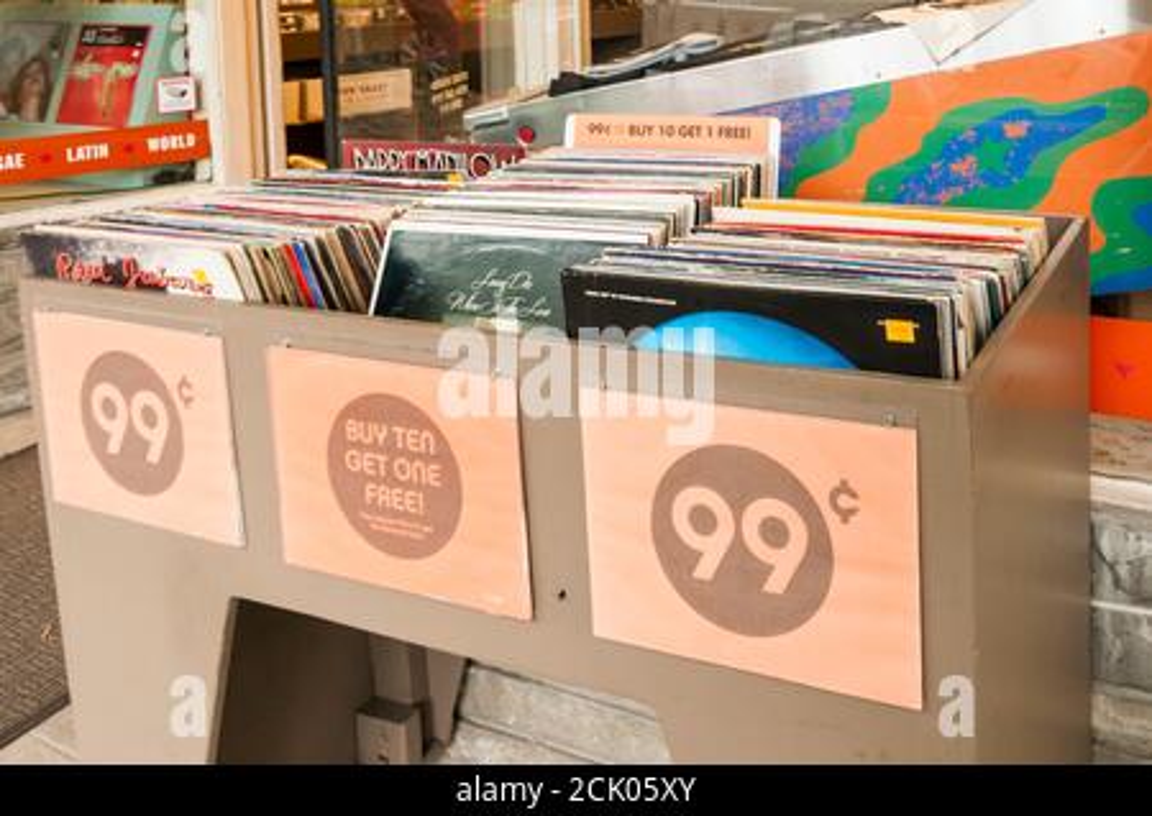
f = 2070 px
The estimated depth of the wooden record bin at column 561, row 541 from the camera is 1.915m.
